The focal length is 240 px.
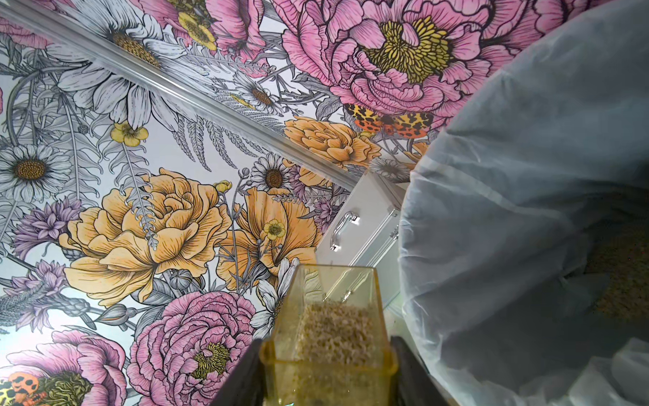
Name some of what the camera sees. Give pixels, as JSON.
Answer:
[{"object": "brownish mass", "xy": [638, 275]}, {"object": "shavings", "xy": [334, 324]}]

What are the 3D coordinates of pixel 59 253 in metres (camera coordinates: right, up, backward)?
(-0.572, -0.101, -0.525)

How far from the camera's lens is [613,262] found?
254 millimetres

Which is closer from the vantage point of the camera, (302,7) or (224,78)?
(302,7)

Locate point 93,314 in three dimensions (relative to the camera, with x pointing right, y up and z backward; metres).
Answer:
(-0.524, -0.235, -0.548)

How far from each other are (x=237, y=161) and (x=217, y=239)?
20.5 cm

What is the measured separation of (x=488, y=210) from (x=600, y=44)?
0.138 metres

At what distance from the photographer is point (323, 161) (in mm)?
740

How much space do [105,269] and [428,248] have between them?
0.692m

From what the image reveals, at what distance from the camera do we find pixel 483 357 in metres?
0.162

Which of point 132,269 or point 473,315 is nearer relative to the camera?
point 473,315

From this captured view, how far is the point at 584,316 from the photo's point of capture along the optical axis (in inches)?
9.53

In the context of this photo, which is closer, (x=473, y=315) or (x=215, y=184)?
(x=473, y=315)

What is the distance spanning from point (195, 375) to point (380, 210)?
2.066ft

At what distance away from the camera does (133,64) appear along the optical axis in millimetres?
557

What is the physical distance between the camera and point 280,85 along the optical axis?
0.452 m

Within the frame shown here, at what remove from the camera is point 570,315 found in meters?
0.242

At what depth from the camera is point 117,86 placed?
0.565 m
